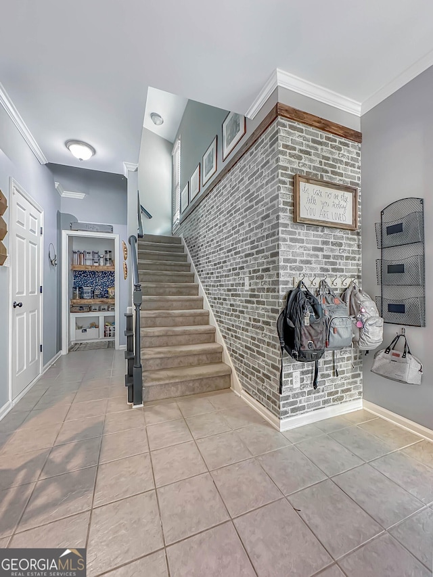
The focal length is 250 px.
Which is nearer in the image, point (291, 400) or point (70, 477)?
point (70, 477)

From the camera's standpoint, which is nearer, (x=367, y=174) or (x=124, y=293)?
(x=367, y=174)

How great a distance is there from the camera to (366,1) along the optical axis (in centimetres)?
152

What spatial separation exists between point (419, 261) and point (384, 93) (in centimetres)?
149

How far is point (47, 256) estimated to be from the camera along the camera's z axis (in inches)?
149

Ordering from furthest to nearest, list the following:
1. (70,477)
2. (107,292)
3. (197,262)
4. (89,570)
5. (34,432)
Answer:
(107,292) → (197,262) → (34,432) → (70,477) → (89,570)

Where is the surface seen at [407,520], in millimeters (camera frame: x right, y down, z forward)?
(944, 1146, 1245)

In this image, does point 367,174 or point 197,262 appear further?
point 197,262

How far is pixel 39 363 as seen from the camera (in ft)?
10.9

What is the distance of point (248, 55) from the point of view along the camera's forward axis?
1.87 meters

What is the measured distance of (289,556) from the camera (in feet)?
3.56

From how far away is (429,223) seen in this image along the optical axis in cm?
187

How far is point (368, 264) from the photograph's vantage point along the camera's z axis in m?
2.31

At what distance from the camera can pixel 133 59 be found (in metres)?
1.92

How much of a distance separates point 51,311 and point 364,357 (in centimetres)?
426

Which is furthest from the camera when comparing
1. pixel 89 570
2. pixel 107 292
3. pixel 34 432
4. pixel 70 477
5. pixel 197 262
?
pixel 107 292

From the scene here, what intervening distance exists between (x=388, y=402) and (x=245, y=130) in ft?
9.40

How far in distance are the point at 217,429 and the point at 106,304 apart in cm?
459

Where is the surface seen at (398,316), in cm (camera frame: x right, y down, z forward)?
(148, 22, 204)

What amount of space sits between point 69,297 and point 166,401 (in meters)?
3.29

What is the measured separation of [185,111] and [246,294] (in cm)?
475

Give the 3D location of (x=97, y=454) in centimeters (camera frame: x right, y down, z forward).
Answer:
(-83, 115, 176)

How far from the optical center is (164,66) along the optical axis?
1.98 m
